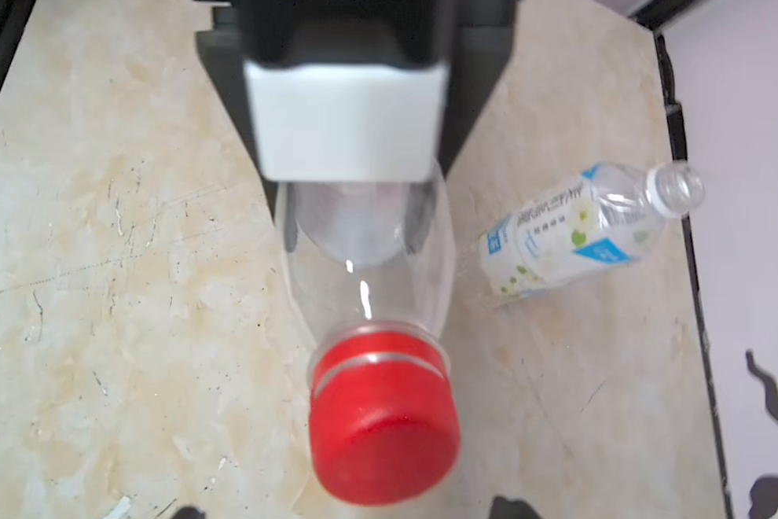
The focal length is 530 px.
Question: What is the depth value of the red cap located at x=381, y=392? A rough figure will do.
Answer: About 106mm from the camera.

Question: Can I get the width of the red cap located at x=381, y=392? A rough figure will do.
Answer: Close to 31mm.

